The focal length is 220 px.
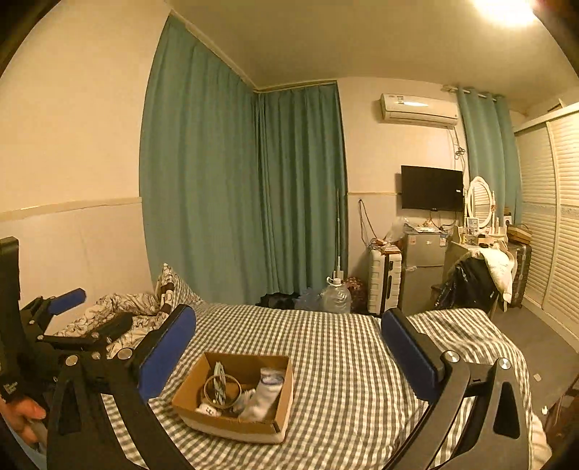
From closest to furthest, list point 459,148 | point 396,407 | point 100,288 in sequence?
1. point 396,407
2. point 100,288
3. point 459,148

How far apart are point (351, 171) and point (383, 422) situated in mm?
2185

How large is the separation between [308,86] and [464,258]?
2309mm

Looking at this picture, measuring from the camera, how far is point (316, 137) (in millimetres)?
2204

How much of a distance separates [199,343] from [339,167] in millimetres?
2064

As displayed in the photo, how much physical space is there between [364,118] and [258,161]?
1.248 m

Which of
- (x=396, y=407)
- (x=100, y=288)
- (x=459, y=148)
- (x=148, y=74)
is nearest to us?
(x=396, y=407)

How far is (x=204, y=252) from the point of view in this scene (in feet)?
4.773

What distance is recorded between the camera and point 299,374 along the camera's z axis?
510 millimetres

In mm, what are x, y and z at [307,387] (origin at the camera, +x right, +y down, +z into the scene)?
(44, 357, 463)

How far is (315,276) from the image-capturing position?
2.428 m

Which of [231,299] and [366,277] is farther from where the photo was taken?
[366,277]

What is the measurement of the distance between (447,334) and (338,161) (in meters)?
2.000

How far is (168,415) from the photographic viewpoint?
1.076ft

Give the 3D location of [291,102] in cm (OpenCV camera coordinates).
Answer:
(3.0, -159.3, 218.9)

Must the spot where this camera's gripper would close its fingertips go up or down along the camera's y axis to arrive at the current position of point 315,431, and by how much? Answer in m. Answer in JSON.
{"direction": "down", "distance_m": 0.347}

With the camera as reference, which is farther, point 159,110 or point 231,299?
point 231,299

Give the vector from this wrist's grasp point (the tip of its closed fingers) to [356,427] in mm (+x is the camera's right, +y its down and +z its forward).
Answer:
(136, 343, 196)

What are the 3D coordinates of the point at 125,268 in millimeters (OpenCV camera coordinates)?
(-705, 111, 769)

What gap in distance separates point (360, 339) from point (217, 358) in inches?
16.83

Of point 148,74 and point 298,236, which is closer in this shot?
point 148,74

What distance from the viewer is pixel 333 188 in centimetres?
224.3

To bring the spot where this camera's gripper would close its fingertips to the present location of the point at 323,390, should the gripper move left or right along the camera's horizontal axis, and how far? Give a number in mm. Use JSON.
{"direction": "right", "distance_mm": 81}

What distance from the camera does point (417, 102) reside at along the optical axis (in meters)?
1.648

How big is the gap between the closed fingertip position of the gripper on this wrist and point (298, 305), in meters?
1.855

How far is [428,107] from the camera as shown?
5.325ft

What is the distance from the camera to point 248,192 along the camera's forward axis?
7.025 feet
